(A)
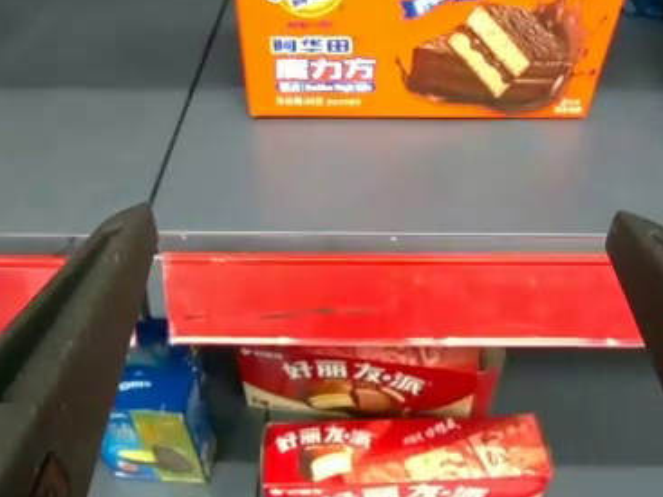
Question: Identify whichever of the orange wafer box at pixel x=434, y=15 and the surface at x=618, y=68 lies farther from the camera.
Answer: the surface at x=618, y=68

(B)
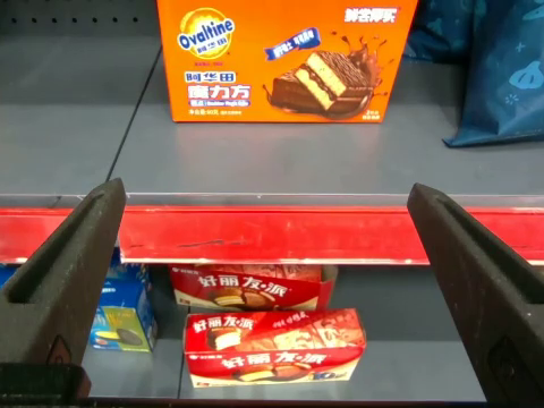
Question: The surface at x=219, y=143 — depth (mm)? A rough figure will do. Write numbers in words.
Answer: two hundred eighty-four millimetres

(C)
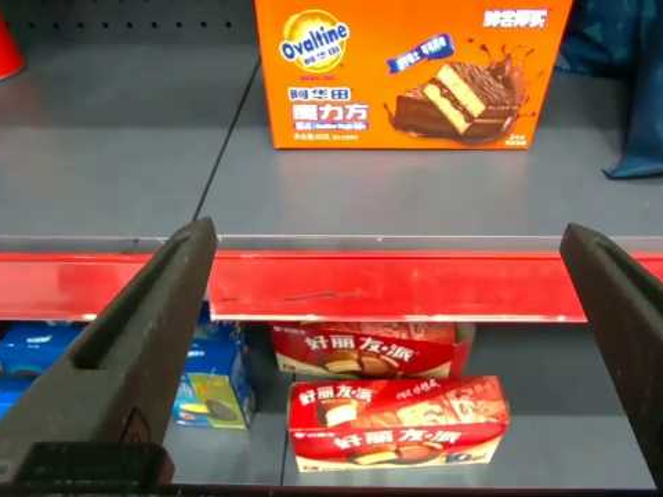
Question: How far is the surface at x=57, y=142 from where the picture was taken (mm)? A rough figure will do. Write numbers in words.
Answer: three hundred thirty-three millimetres

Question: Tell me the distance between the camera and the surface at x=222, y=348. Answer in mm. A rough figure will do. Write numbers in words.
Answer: five hundred twenty-seven millimetres

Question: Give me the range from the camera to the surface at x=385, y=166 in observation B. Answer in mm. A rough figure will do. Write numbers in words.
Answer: two hundred seventy-one millimetres

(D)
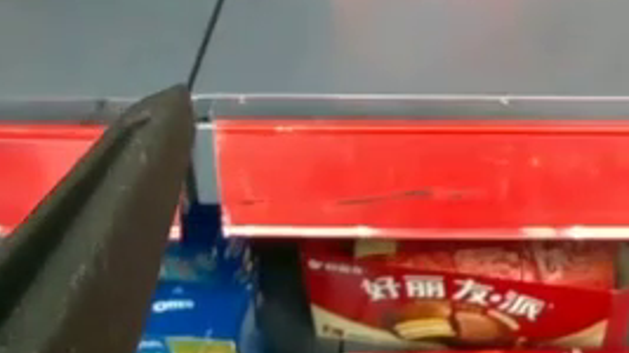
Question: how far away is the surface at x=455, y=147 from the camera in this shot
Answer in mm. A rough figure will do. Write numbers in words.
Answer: two hundred forty-five millimetres

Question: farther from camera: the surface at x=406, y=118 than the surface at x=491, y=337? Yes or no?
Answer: no

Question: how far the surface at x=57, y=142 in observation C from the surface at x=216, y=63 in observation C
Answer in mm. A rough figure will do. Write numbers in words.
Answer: one hundred sixty millimetres

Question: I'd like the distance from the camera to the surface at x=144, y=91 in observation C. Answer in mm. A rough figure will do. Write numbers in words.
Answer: three hundred eighty-nine millimetres

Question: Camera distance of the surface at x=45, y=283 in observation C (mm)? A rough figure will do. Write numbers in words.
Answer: two hundred fifty-seven millimetres

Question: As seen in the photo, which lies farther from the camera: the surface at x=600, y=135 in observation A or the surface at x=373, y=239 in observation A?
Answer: the surface at x=600, y=135 in observation A

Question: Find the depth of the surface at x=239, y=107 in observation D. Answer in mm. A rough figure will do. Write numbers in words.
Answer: two hundred sixty millimetres

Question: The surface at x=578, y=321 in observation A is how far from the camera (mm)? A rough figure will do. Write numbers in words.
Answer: two hundred forty-six millimetres

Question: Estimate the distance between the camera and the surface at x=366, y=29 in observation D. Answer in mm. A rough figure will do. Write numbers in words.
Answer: two hundred seventy-seven millimetres

